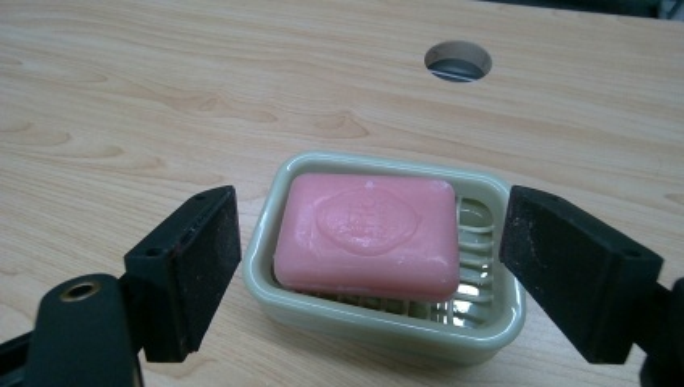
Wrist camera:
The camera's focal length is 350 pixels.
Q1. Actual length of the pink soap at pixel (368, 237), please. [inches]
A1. 3.0 inches

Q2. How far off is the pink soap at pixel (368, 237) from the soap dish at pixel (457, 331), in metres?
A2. 0.050 metres

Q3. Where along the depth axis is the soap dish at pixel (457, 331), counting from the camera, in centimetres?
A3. 13.7 centimetres

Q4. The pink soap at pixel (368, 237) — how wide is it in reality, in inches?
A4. 2.1 inches

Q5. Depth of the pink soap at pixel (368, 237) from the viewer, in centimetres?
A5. 14.7 centimetres

